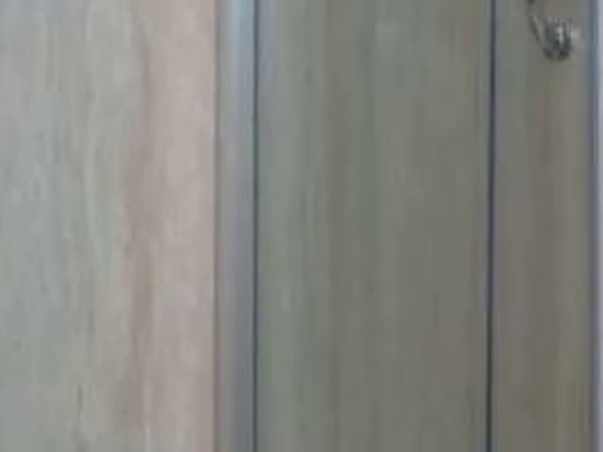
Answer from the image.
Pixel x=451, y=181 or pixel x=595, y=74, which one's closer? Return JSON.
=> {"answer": "pixel x=595, y=74"}
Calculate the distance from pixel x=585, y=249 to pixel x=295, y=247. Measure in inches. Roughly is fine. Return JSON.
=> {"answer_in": 14}
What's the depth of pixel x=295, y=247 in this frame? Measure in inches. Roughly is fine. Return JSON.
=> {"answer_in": 33}
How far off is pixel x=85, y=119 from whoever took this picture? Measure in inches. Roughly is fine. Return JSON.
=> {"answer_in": 33}
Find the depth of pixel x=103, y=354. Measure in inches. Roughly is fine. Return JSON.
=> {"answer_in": 32}
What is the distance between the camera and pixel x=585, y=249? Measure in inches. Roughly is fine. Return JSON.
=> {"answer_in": 21}
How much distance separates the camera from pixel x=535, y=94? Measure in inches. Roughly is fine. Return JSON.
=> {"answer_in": 22}
